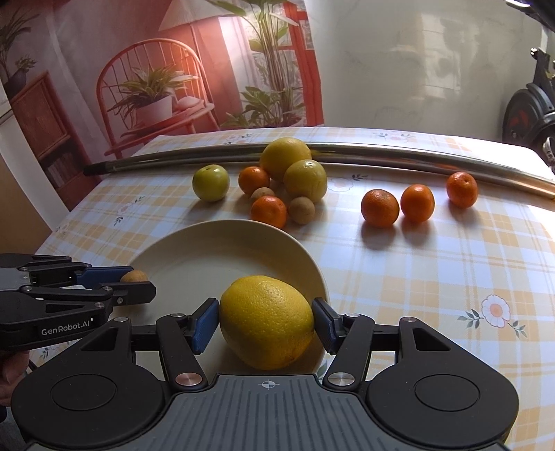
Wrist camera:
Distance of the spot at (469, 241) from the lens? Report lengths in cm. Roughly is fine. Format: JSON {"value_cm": 20}
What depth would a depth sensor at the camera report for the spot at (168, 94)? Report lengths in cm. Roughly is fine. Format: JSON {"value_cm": 79}
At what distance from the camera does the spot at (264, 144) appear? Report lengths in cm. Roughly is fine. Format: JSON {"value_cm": 35}
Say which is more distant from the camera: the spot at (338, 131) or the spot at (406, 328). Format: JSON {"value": "spot at (338, 131)"}
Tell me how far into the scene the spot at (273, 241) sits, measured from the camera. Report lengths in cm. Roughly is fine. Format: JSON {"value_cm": 23}
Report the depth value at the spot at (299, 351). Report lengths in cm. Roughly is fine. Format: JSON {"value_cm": 12}
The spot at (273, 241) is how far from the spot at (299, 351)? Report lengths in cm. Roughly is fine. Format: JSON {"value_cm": 12}
